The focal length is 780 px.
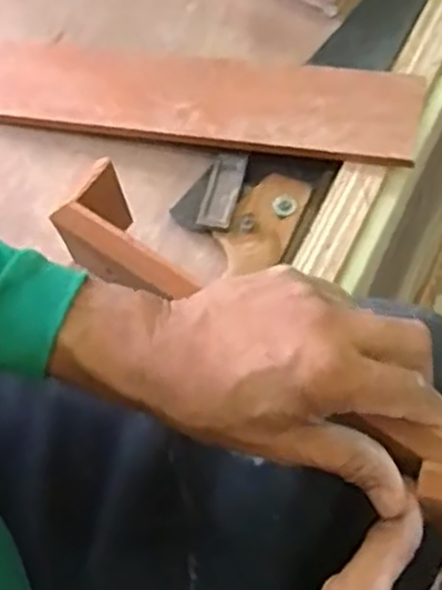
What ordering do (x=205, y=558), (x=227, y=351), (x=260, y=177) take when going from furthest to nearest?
(x=260, y=177)
(x=205, y=558)
(x=227, y=351)

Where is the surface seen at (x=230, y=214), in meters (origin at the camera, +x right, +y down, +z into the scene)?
(0.009, -0.069, 0.652)

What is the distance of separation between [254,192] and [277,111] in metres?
0.072

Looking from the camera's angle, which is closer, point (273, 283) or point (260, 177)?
point (273, 283)

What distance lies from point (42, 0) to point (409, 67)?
0.366 m

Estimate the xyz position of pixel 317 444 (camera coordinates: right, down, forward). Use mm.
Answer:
(48, 72, 395)

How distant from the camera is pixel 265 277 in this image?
1.332ft

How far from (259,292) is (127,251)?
0.098 meters

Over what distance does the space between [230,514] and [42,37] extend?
0.493 metres

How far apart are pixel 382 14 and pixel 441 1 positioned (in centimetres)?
7.7

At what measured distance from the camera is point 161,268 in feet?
1.481

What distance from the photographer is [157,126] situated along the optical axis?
669 millimetres

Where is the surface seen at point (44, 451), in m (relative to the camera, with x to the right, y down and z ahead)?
(-0.107, 0.093, 0.493)

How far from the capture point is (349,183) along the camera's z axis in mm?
633

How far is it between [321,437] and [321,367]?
0.048 metres

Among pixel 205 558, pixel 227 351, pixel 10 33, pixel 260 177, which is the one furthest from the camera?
pixel 10 33

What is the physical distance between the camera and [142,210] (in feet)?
2.256

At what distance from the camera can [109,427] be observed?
0.495 metres

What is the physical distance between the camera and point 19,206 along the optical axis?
68.2 cm

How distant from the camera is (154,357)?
38.6cm

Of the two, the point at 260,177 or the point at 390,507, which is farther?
the point at 260,177

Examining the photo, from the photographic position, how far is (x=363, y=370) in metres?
0.368
